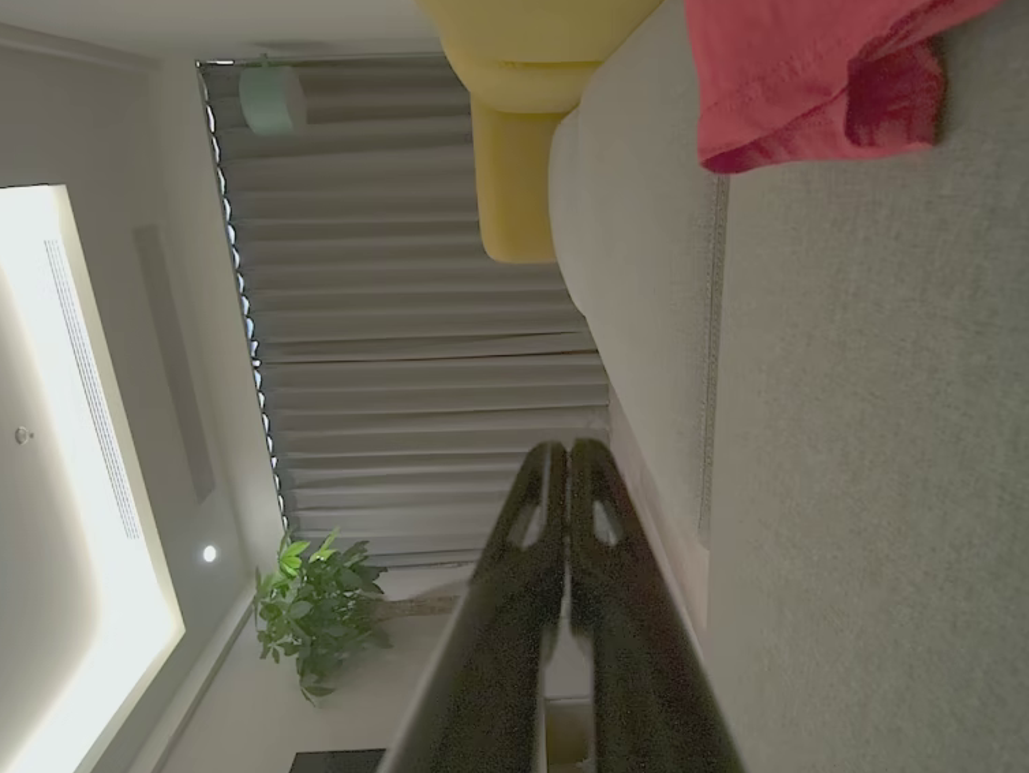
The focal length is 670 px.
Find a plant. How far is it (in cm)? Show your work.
Location: (315, 604)
Endpoints: (258, 626), (377, 607)
Span in pixels = √((377 - 258)² + (626 - 607)²) = 121 px
Actual span ≈ 59.8 cm
Depth = focal length × actual span / span in pixels = 670 × 59.8 / 121 = 331.1 cm
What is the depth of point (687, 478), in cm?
65.1
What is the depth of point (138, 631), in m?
3.279
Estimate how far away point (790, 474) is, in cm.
27.2
